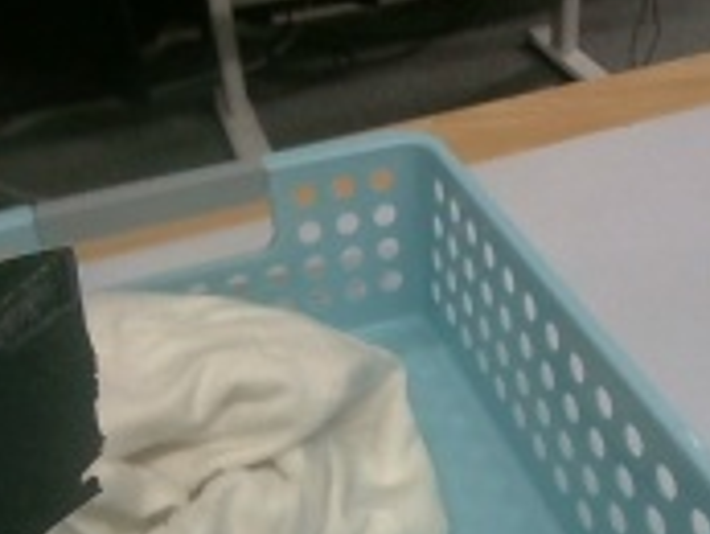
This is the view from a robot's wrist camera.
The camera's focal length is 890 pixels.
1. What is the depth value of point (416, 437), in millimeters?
302 mm.
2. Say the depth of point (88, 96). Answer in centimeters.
Its depth is about 201.2 cm.
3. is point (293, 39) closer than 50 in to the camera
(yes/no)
No
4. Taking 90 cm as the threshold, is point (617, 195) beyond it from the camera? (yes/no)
No
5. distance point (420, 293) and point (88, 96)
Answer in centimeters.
That's roughly 178.9 cm.
